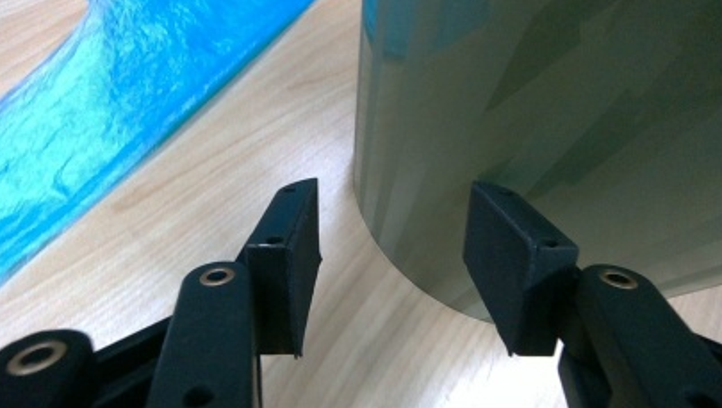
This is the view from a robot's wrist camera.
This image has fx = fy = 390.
1. I wonder if point (549, 180) is further away from the camera than point (207, 82). Write 1 for yes and 0 for no.
0
2. Find the depth of the curved bin wall at (551, 120).
The curved bin wall at (551, 120) is at a depth of 3.5 inches.
3. How far from the camera would you say point (692, 294) is?
The scene depth at point (692, 294) is 7.9 inches.
4. For this image, determine the depth of point (402, 45).
Point (402, 45) appears at a camera distance of 4.0 inches.
5. How much distance separates the camera from point (127, 309)?
The distance from the camera to point (127, 309) is 6.3 inches.
6. Tell me if point (646, 353) is nearer to the camera than 4 inches. Write 1 for yes and 0 for no.
1
